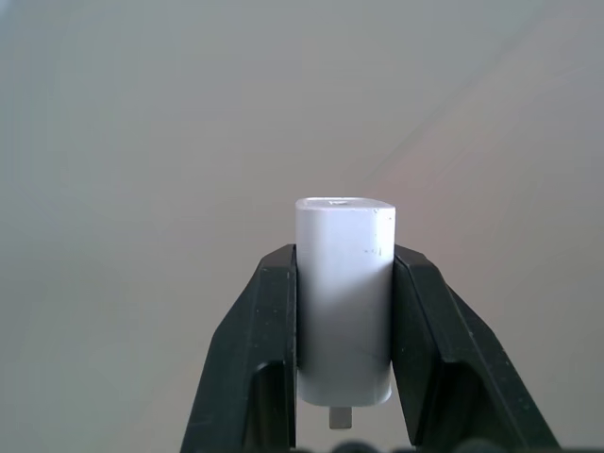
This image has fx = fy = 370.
(1) The point at (489, 331) and the point at (440, 438): distance? Answer in cm. A rough figure will do.
Solution: 2 centimetres
(2) Report the depth value at the point at (205, 373). Answer in cm. A rough figure will do.
Solution: 6 centimetres
(3) Checking: how far is the white charger located at (343, 296) from my camera right now? Answer in cm. A rough figure will do.
Solution: 8 centimetres
